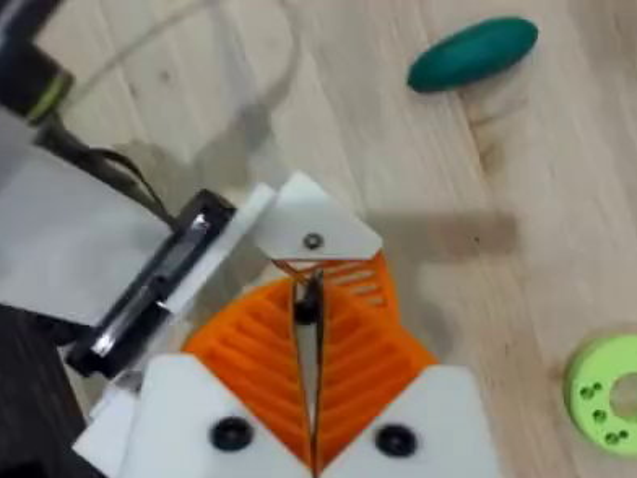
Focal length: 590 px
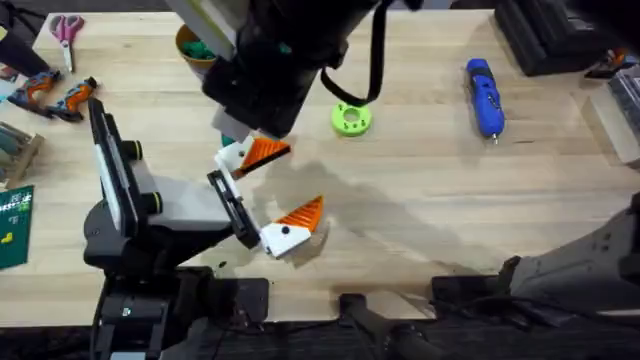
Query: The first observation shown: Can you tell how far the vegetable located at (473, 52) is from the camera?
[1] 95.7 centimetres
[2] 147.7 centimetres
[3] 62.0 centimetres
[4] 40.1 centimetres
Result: 4
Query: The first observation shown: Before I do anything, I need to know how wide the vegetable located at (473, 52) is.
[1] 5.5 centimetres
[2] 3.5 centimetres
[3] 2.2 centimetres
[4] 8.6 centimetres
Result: 2
